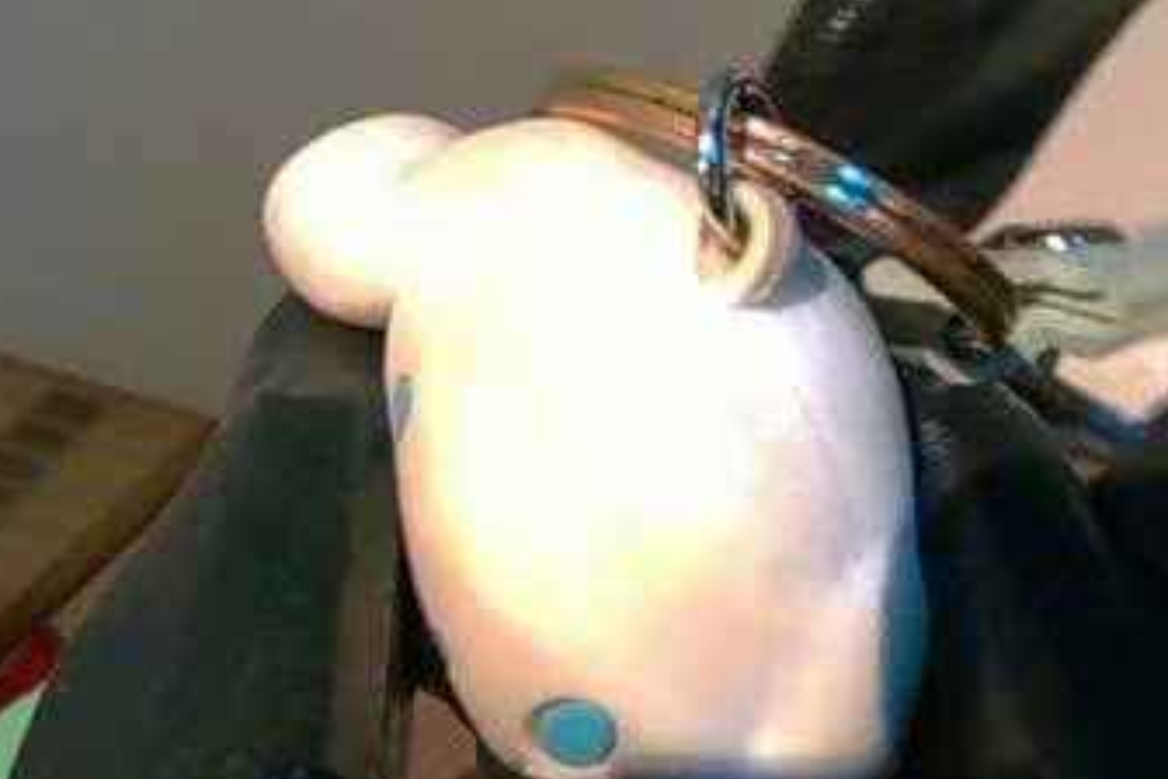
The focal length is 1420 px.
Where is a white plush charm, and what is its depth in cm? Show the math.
Location: (651, 429)
Endpoints: (407, 540), (882, 342)
Apparent size = sqrt((882 - 407)^2 + (540 - 342)^2) = 515 px
Actual size ≈ 2.4 cm
Depth = focal length * actual size / apparent size = 1420 * 2.4 / 515 = 6.6 cm
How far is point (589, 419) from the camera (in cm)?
6.3
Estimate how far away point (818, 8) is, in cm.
7.5
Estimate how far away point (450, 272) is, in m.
0.07
